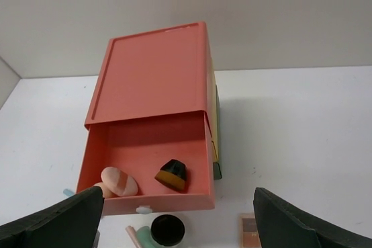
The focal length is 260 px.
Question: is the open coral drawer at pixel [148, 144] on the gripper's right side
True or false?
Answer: false

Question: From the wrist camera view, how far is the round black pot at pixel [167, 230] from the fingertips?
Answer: 34.3 cm

